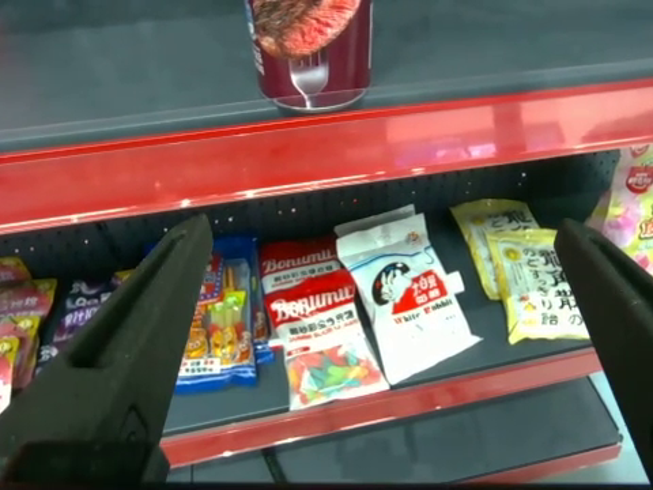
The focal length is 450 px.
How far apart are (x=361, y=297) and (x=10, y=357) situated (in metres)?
0.463

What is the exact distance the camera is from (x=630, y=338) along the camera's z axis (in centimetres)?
9.1

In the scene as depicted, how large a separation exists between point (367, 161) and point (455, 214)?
1.747 feet

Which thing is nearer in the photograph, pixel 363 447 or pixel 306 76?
pixel 306 76

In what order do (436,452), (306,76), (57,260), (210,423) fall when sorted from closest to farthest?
(306,76)
(210,423)
(57,260)
(436,452)

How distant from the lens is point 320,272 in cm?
65.9

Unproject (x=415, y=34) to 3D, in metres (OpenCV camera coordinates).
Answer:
(0.060, -0.141, 0.296)

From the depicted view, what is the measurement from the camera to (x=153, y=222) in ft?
2.238

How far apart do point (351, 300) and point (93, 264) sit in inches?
16.59

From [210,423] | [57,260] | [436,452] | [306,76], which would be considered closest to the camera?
[306,76]

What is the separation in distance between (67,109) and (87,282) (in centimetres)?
50.8

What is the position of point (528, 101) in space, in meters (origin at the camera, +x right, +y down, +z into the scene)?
(0.114, -0.081, 0.243)

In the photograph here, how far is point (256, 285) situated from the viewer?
0.658m

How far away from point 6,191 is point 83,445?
21.5 centimetres

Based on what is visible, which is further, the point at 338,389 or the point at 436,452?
the point at 436,452

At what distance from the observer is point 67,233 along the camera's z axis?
67.0 cm

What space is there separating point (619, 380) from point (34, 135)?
0.266 metres

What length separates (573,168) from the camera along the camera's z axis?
74.2cm

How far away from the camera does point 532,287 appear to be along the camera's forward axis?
622 millimetres

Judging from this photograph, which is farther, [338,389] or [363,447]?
[363,447]

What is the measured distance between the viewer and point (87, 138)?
0.230 meters

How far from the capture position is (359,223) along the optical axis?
2.336ft

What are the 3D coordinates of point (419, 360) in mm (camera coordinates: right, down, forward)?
(124, 153, 576)
